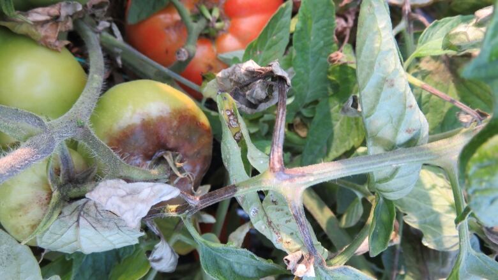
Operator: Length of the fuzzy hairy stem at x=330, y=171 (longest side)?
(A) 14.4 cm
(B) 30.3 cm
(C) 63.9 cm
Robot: A
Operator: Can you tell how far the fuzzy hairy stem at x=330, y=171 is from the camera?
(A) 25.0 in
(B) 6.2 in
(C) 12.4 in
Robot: C
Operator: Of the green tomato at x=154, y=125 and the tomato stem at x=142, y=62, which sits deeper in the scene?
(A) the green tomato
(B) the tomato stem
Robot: B
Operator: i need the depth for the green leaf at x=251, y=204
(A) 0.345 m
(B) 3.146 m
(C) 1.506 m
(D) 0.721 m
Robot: A
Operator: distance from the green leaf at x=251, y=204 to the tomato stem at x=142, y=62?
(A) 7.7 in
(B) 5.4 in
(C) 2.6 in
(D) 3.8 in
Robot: B
